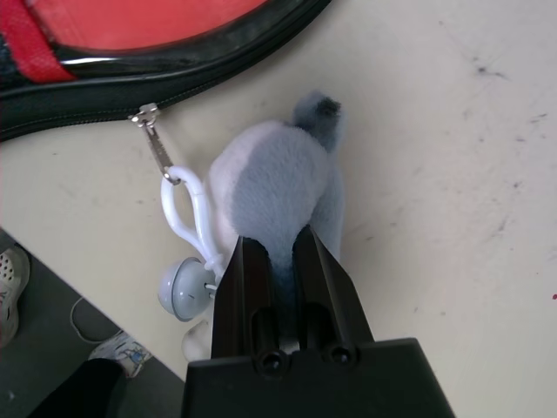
Query: Is point (45, 335) nearer to the camera than point (435, 404), or the other way round? Answer in JSON.
Result: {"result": "point (435, 404)"}
Query: depth from camera for point (455, 193)
Measure in millimetres. Answer in JSON.
Result: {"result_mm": 212}
Query: Need depth of point (194, 129) from the camera. Measure in millimetres. Answer in JSON.
Result: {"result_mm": 172}
